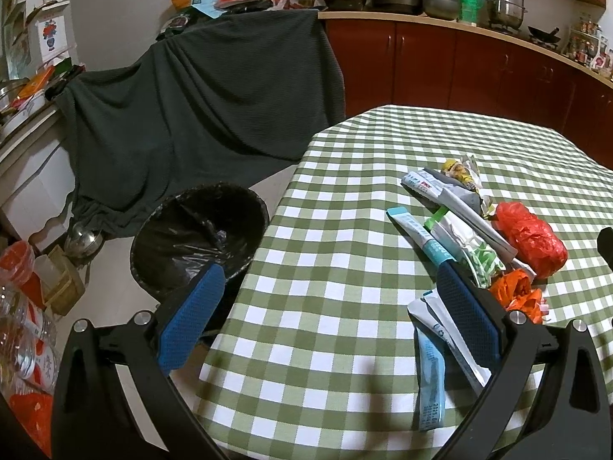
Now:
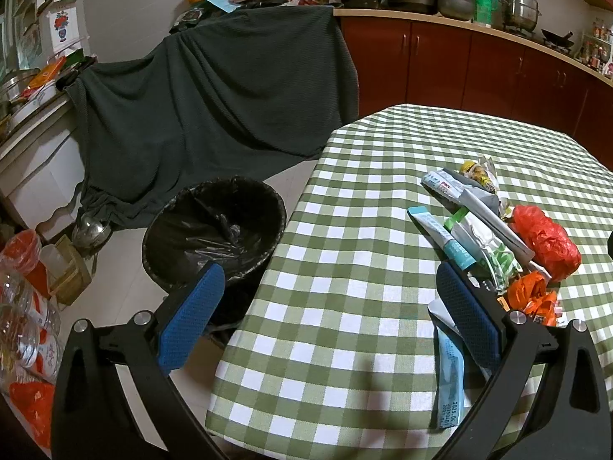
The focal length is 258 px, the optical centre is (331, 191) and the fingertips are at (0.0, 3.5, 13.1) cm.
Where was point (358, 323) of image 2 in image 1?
[336, 325]
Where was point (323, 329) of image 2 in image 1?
[301, 332]
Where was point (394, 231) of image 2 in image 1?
[373, 233]
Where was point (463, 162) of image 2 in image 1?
[445, 160]
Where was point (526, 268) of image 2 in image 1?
[510, 266]
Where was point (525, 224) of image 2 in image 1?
[508, 221]
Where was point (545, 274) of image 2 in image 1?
[529, 271]
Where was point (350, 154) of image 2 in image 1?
[330, 157]
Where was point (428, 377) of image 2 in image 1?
[408, 379]
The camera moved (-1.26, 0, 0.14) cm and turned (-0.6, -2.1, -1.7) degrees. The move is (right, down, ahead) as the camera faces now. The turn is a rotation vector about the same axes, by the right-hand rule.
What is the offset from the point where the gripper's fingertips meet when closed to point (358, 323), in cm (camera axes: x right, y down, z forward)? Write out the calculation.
Same point in image 1: (336, 325)
Lens distortion: too large to triangulate
Estimated depth ≈ 16.9 cm
Right of the camera ≈ 2.0 cm
Down from the camera ≈ 9.6 cm
From the fingertips = (right, down, depth) − fingertips = (2.0, 9.6, 16.9) − (0.0, 3.5, 13.1) = (2.0, 6.1, 3.8) cm
Between the fingers? no
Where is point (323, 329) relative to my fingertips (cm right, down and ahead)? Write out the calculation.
Same point in image 1: (301, 332)
Lens distortion: too large to triangulate
Estimated depth ≈ 16.3 cm
Right of the camera ≈ -0.5 cm
Down from the camera ≈ 9.7 cm
From the fingertips = (right, down, depth) − fingertips = (-0.5, 9.7, 16.3) − (0.0, 3.5, 13.1) = (-0.5, 6.2, 3.2) cm
Between the fingers? no
